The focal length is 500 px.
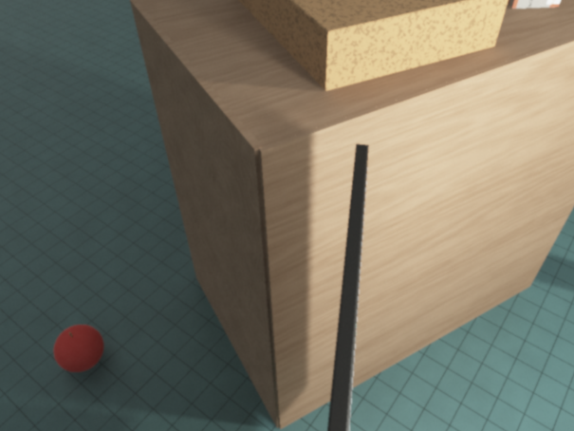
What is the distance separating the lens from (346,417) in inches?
7.37

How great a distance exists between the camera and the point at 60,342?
0.686m

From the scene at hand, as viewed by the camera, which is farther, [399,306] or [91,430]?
[91,430]

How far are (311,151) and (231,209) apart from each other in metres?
0.119

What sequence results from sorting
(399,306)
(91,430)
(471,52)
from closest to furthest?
1. (471,52)
2. (399,306)
3. (91,430)

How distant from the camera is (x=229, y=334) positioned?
73.3 cm

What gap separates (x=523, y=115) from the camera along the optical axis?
461 mm

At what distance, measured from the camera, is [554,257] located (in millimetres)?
846

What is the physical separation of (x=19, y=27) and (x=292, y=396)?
145.9 centimetres

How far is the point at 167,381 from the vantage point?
0.703 metres

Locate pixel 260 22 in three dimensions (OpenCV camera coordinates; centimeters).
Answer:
(-2.5, -17.8, 45.8)

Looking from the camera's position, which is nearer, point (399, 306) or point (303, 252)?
point (303, 252)

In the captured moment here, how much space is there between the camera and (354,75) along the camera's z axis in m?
0.377

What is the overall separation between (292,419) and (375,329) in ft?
0.555

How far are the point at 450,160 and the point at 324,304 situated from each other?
0.184 metres

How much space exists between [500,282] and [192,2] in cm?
55.8

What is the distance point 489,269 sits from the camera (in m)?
0.665

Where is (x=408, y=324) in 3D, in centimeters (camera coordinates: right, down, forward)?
(15.8, 14.1, 64.5)

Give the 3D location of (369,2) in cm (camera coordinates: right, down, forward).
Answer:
(6.3, -16.1, 37.5)

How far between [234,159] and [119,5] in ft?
4.873

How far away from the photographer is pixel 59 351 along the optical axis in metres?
0.680

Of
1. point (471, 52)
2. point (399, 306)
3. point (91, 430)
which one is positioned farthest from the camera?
point (91, 430)
